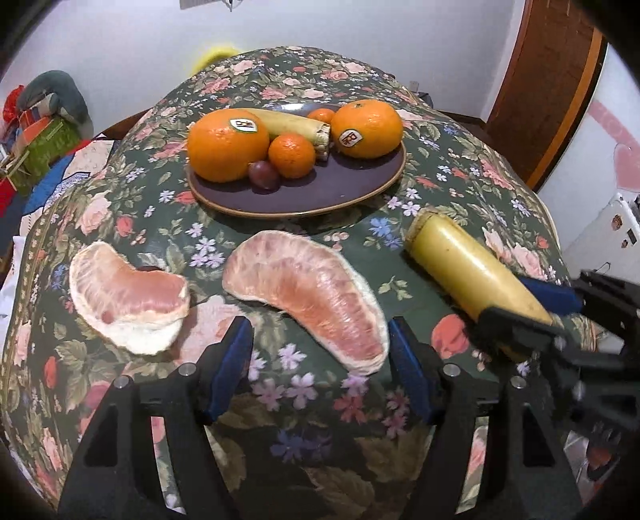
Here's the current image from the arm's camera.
<question>I'd like the distance from the camera to the spot at x=249, y=247.</question>
<answer>13.5 cm</answer>
<question>Please compute the straight-line distance between the spot at x=249, y=247 and the spot at x=150, y=292.</question>
<answer>6.5 cm</answer>
<question>For the spot at x=471, y=95 and the spot at x=293, y=50, which is farther from the camera?</question>
<answer>the spot at x=471, y=95</answer>
<question>Which is the more distant of the spot at x=430, y=79 and the spot at x=339, y=419?</question>
<answer>the spot at x=430, y=79</answer>
<question>camera to the spot at x=414, y=200 longer than camera to the spot at x=150, y=292?</question>
<answer>yes</answer>
<question>How distant is the spot at x=414, y=200 from the spot at x=430, y=79?</question>
<answer>183.2 cm</answer>
